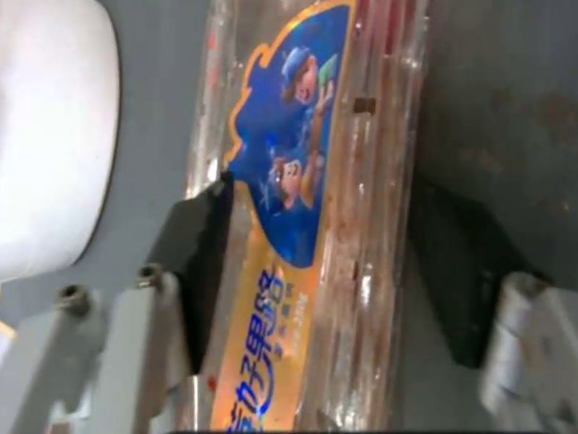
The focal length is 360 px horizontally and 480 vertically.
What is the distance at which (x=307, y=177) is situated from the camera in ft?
0.380

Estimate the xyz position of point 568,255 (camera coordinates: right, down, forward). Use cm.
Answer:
(8.5, 0.9, 10.7)

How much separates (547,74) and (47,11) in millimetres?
281

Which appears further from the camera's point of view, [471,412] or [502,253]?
[471,412]

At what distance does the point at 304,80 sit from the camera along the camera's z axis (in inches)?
4.75

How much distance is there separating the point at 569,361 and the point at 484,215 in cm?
3.7

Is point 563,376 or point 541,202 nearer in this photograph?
point 563,376

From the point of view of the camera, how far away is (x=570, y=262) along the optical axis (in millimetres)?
106

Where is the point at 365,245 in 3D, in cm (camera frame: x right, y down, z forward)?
(2.3, 0.7, 10.7)

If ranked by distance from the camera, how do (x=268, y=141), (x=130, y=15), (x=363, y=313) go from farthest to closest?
(x=130, y=15) → (x=268, y=141) → (x=363, y=313)

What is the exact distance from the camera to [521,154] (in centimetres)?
11.5

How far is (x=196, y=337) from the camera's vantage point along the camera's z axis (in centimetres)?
9.0

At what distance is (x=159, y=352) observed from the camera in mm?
72

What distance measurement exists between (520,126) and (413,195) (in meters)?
0.039

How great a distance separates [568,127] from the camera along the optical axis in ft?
0.356

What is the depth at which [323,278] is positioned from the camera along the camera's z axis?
11.0cm

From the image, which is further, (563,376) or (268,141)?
(268,141)

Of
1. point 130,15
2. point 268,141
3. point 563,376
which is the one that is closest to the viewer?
point 563,376

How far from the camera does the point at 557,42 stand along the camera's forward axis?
0.111m

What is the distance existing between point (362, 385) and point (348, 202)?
0.134 ft

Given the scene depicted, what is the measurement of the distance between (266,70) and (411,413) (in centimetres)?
11.1

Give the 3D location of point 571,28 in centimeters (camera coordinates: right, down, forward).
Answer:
(8.9, -4.4, 10.9)

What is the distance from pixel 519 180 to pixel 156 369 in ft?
0.378
